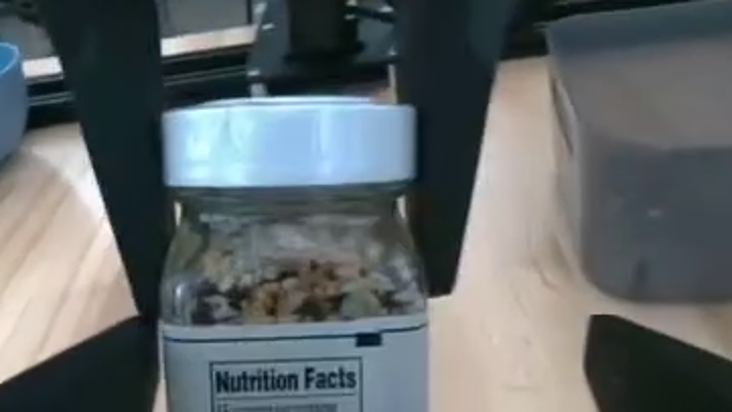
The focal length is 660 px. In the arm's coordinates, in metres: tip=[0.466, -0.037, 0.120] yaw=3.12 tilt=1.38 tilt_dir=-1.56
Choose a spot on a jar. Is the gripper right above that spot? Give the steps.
Jar: pixel (290, 368)
Going straight down, the gripper lands at: (376, 345)
Error right in the image ≈ -0.012 m
Error up in the image ≈ -0.013 m
Image right, in the arm's axes = (cos(yaw), sin(yaw)) = (cos(3.12), sin(3.12)) = (-1.000, 0.022)
Image up, in the arm's axes = (-sin(yaw), cos(yaw)) = (-0.022, -1.000)
Move = error right × image right + error up × image up = -0.012 × (-1.000, 0.022) + (-0.013) × (-0.022, -1.000) = (0.012, 0.013) m
New position = tip + move = (0.466, -0.037) + (0.012, 0.013) = (0.478, -0.024) m
Distance to move = √(0.012² + 0.013²) = 0.018 m
Lined up (within 0.02 m)? 0.018 < 0.02, so yes
